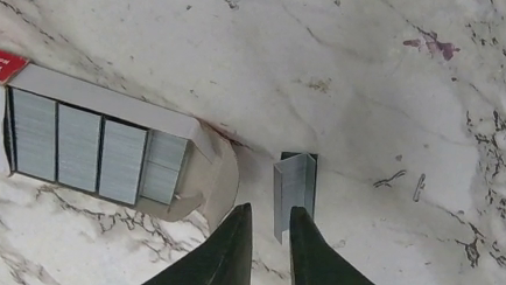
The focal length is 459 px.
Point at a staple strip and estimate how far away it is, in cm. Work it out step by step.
Pixel: (295, 187)
Edges: (274, 197), (315, 197)
Apparent size = 315 - 274 = 41 px
True size ~ 1.4 cm
Distance = focal length * true size / apparent size = 459 * 1.4 / 41 = 15.7 cm
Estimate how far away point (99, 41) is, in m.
0.134
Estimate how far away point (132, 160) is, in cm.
14.6
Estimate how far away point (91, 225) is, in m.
0.185
